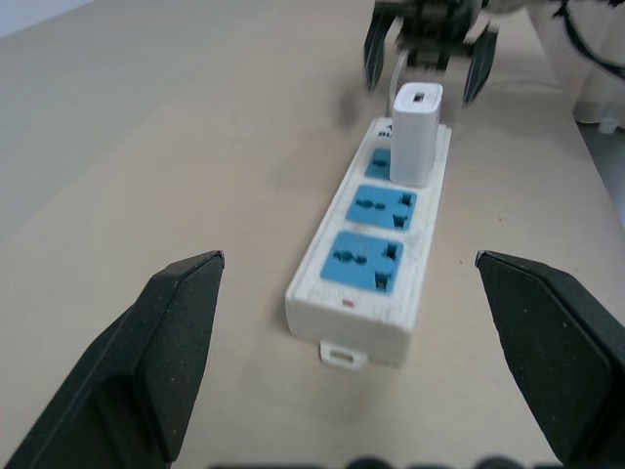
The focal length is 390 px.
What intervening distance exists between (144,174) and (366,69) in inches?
7.10

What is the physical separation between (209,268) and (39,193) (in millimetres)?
250

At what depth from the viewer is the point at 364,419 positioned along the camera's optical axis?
0.153 metres

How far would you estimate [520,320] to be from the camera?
83 mm

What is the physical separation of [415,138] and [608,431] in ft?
0.524

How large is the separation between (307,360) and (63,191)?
22.2 centimetres

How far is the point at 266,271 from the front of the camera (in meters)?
0.211

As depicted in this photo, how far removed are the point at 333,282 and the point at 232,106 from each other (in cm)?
25.1

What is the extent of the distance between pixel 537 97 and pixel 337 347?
0.320 meters

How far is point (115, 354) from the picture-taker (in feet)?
0.199

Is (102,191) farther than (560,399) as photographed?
Yes

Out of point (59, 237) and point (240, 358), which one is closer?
point (240, 358)

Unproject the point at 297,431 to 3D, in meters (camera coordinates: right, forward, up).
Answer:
(-0.006, 0.151, -0.077)

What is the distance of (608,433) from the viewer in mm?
61

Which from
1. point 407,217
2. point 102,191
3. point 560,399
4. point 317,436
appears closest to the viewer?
point 560,399

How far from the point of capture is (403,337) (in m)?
0.156

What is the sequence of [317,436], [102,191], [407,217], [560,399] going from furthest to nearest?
[102,191], [407,217], [317,436], [560,399]

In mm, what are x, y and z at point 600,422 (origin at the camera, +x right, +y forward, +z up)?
(47, 61, -30)

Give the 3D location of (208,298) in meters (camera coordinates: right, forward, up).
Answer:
(-0.025, 0.093, -0.015)

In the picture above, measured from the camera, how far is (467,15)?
0.882 feet

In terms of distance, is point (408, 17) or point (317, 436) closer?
point (317, 436)

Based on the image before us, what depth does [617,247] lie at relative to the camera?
0.713 feet

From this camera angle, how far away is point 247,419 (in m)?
0.155
